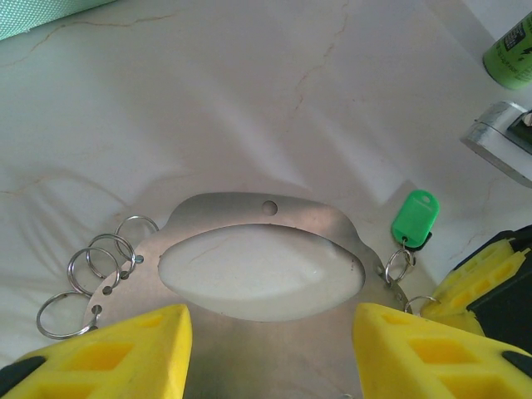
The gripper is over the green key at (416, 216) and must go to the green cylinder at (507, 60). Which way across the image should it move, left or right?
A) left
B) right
B
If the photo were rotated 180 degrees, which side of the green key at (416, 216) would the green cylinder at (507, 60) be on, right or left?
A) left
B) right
A
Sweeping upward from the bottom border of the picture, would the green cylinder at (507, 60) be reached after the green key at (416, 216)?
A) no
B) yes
B
